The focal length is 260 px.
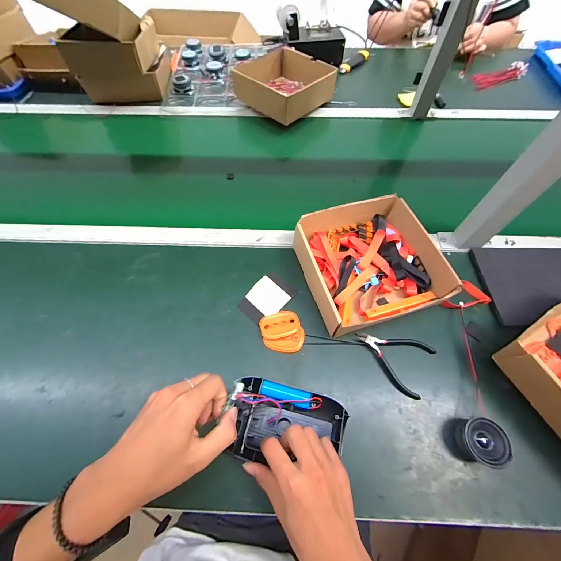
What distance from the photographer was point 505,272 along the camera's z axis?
45.1 cm

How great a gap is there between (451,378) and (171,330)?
44.8 centimetres

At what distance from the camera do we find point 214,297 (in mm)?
459

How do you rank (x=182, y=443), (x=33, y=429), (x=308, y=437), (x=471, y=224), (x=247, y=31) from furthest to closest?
(x=247, y=31)
(x=471, y=224)
(x=33, y=429)
(x=308, y=437)
(x=182, y=443)

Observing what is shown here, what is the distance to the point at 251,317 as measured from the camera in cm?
44.3

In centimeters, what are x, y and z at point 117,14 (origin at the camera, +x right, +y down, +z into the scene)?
(-37.5, -61.1, 60.7)

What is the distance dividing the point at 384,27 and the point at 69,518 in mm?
1480

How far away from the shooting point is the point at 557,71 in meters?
0.850

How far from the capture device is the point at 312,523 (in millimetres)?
256

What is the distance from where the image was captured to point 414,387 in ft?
1.311

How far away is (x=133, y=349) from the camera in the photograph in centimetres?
41.9

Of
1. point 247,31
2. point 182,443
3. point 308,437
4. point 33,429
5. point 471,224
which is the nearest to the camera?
point 182,443

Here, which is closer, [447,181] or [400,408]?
[400,408]

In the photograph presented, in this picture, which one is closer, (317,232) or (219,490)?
(219,490)

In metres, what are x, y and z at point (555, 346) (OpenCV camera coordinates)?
(0.418, 0.100, 0.401)

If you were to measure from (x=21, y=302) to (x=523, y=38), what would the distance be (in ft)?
8.651

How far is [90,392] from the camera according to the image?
393 millimetres

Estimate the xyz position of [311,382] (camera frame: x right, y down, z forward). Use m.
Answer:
(0.046, 0.154, 0.396)

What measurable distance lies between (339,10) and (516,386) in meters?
2.470

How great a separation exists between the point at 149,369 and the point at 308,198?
0.694 meters

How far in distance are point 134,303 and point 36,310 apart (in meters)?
0.163

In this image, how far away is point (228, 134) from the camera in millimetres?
837

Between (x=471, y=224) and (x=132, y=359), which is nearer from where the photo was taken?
(x=132, y=359)
